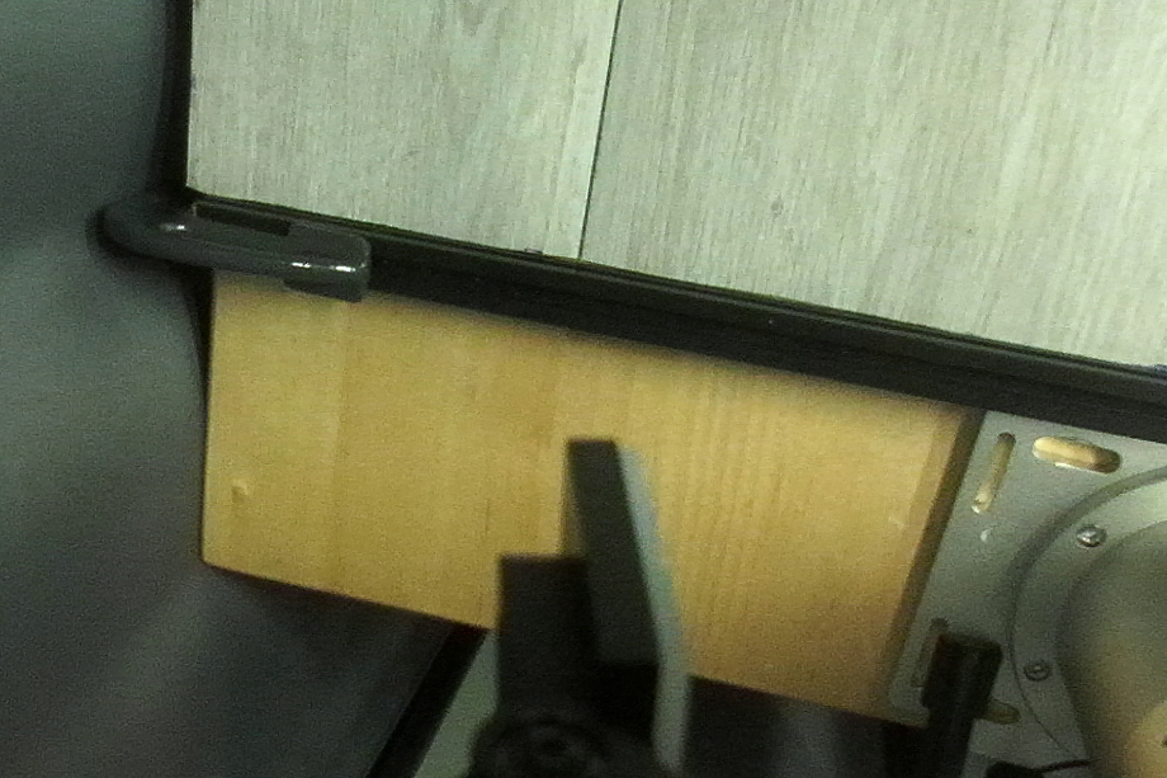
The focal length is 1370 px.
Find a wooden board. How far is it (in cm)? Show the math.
Pixel: (398, 408)
Opposite edges: (210, 410), (924, 564)
Size in pixels = √((924 - 210)² + (564 - 410)²) = 730 px
Real size ≈ 29.0 cm
Distance from the camera = focal length · real size / size in pixels = 1370 · 29.0 / 730 = 54.4 cm
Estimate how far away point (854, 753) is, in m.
0.583
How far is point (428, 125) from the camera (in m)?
0.500
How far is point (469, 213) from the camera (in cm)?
50.9
